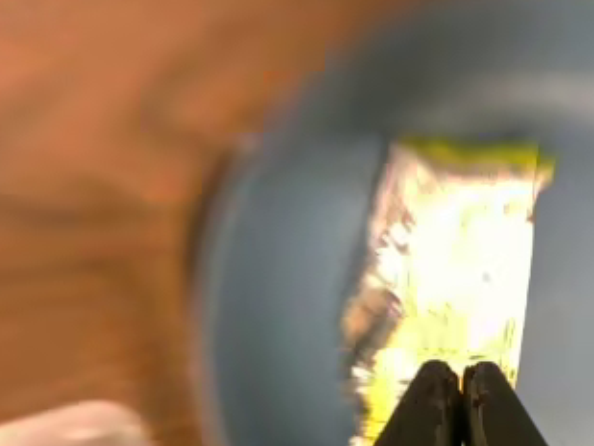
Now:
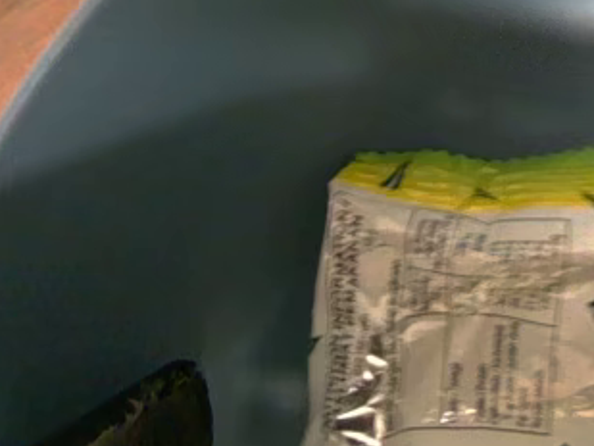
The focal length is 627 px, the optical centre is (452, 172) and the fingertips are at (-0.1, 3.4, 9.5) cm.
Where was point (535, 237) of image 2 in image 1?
[482, 176]
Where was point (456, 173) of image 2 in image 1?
[447, 147]
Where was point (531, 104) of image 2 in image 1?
[486, 124]
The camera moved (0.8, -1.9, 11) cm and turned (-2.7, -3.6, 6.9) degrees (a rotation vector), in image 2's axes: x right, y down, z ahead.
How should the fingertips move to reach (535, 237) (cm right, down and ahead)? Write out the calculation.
In image 1: (482, 176)
Lens distortion: small
With the camera's turn undone = (482, 176) rotated by (2.7, 3.6, -6.9) degrees = (520, 140)
Parallax in y = 140 - 237 = -97 px
Pixels from centre = 140 - 172 = -32 px
Depth = (focal length * move down - pixels from centre * move ahead) / parallax = (627 * (-1.9) - (-32) * 11) / (-97) = (-1191.3 - (-352)) / (-97) = -839.3 / (-97) = 8.7 cm
Right of the camera = (x - centre x) * depth / focal length = (535 - 452) * 8.7 / 627 = 1.2 cm
Down from the camera = (y - centre y) * depth / focal length = (237 - 172) * 8.7 / 627 = 0.9 cm
From the fingertips = (right, down, depth) - fingertips = (1.2, 0.9, 8.7) - (-0.1, 3.4, 9.5) = (1.3, -2.5, -0.8) cm
Is that point where the fingertips would close? no
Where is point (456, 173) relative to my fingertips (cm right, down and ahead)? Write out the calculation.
In image 1: (447, 147)
Lens distortion: small
With the camera's turn undone = (447, 147) rotated by (2.7, 3.6, -6.9) degrees = (482, 116)
Parallax in y = 116 - 173 = -57 px
Pixels from centre = 116 - 172 = -56 px
Depth = (focal length * move down - pixels from centre * move ahead) / parallax = (627 * (-1.9) - (-56) * 11) / (-57) = (-1191.3 - (-616)) / (-57) = -575.3 / (-57) = 10.1 cm
Right of the camera = (x - centre x) * depth / focal length = (456 - 452) * 10.1 / 627 = 0.1 cm
Down from the camera = (y - centre y) * depth / focal length = (173 - 172) * 10.1 / 627 = 0.0 cm
From the fingertips = (right, down, depth) - fingertips = (0.1, 0.0, 10.1) - (-0.1, 3.4, 9.5) = (0.2, -3.4, 0.6) cm
Is that point where the fingertips would close? no
